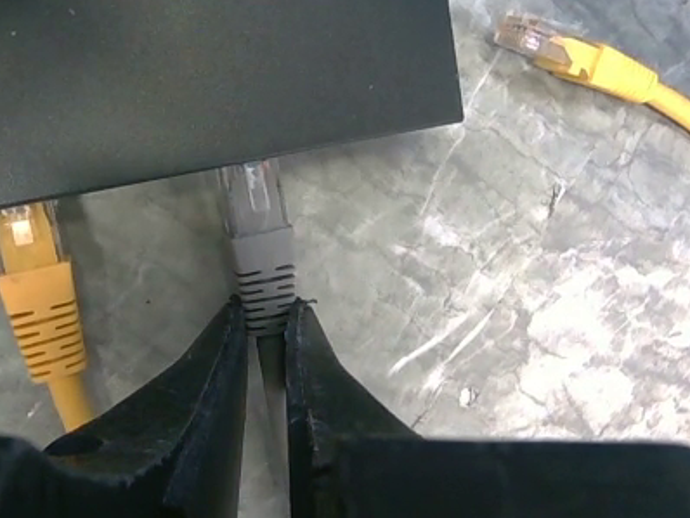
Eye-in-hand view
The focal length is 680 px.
When the point at (340,243) and the point at (151,58) are compared by camera distance, the farther is the point at (340,243).
The distance between the lens and the point at (30,489) is 3.3 cm.
The range from the camera to the point at (588,302) is 18.7 cm.
As the crow flies, the point at (351,359) to the point at (340,243) is 2.8 cm.
The depth at the point at (165,432) is 7.9 cm.
